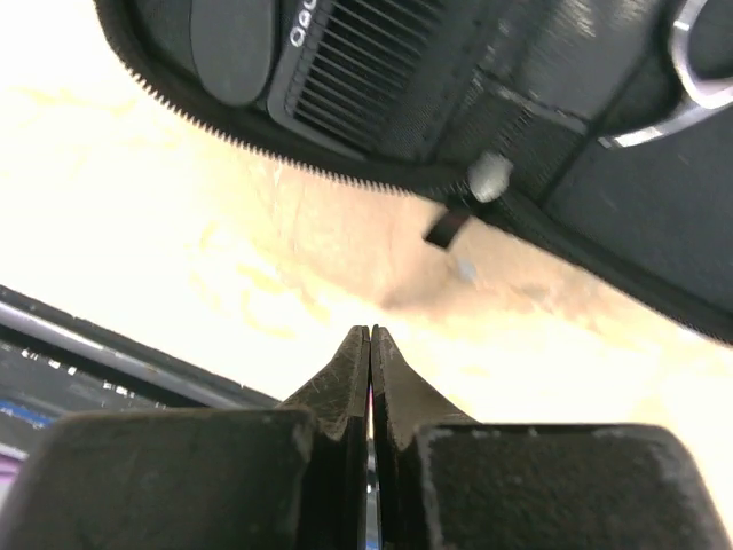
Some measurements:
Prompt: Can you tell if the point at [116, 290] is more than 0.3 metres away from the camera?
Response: Nope

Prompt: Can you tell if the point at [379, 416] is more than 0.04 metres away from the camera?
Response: Yep

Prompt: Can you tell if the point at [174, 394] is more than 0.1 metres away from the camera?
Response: Yep

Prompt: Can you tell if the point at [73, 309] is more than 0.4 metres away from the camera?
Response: Nope

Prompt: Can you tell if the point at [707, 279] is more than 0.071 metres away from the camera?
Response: Yep

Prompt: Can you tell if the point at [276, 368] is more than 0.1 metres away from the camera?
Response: Yep

